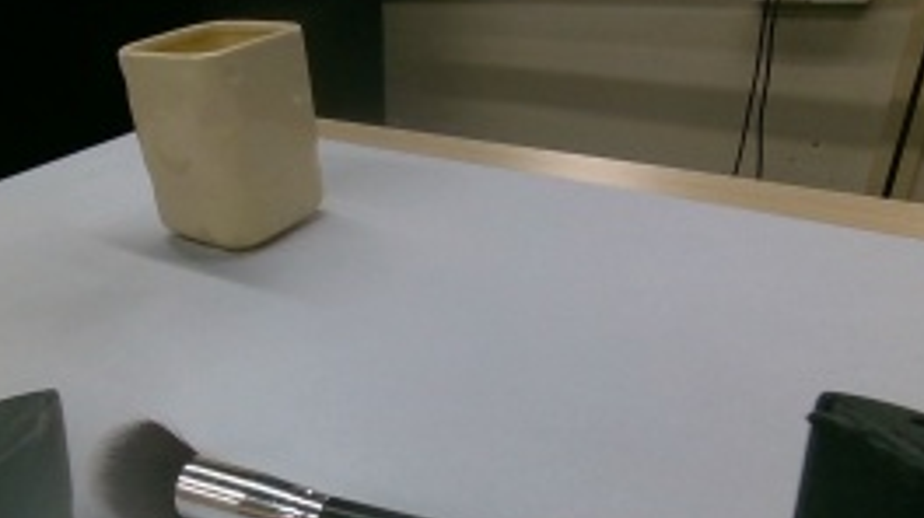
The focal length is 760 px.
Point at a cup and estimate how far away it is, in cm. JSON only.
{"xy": [218, 75], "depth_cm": 37.6}
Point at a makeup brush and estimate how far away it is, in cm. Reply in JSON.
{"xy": [166, 484], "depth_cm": 24.8}
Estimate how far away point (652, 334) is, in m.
0.32
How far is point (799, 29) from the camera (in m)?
1.25
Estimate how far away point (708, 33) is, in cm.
133.2
